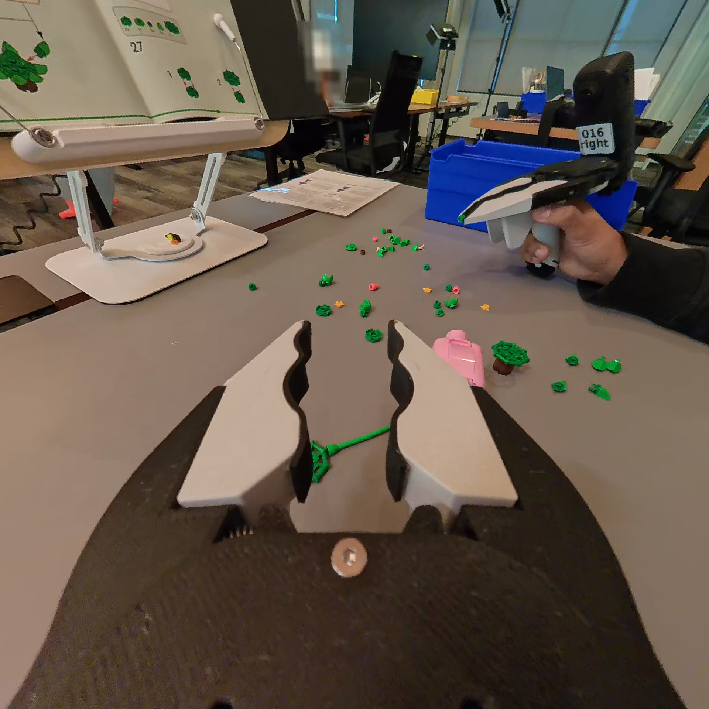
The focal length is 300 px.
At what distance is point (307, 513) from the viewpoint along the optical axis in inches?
6.63

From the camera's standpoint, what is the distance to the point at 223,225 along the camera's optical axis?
463mm

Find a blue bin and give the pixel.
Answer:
[499, 184]

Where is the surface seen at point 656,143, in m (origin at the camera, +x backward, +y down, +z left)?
(-1.176, -0.836, -1.192)

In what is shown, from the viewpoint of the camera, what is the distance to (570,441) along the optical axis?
0.694 feet

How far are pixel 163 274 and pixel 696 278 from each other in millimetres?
566

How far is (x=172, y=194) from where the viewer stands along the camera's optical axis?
9.060ft

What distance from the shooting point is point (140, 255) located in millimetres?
364

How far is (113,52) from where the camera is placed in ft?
0.777

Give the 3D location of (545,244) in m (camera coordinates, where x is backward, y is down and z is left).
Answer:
(-0.348, -0.128, -0.223)

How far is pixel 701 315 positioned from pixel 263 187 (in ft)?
10.900

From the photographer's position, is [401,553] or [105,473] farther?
[105,473]

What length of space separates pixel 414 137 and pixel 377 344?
4.432 meters

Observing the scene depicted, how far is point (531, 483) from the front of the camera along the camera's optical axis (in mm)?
66

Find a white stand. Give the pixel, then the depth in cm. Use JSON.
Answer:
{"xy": [153, 253], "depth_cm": 36.4}

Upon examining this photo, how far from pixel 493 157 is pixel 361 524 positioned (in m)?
0.704

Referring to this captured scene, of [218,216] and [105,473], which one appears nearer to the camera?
[105,473]

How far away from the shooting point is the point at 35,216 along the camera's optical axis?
7.301 feet

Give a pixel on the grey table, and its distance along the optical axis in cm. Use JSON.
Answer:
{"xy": [153, 383], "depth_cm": 23.0}

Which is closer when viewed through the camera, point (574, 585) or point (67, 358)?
point (574, 585)
